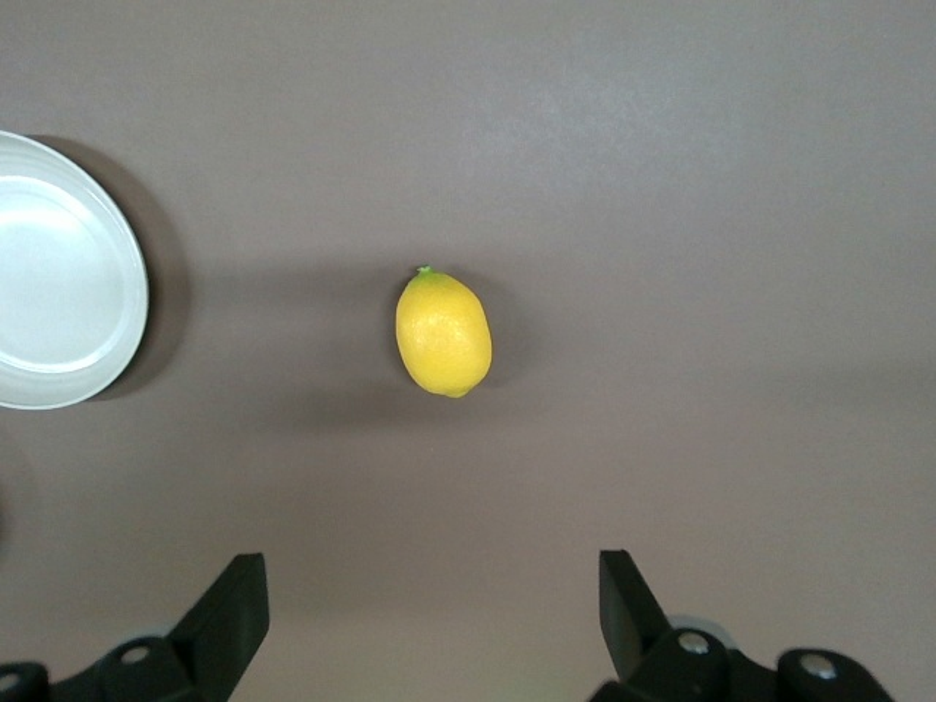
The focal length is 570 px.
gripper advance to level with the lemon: 20.7 cm.
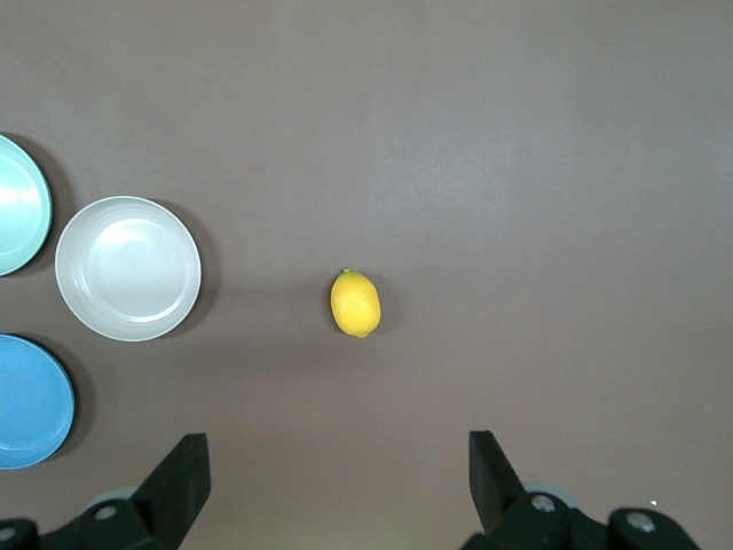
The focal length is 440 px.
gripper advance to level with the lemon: 39.7 cm.
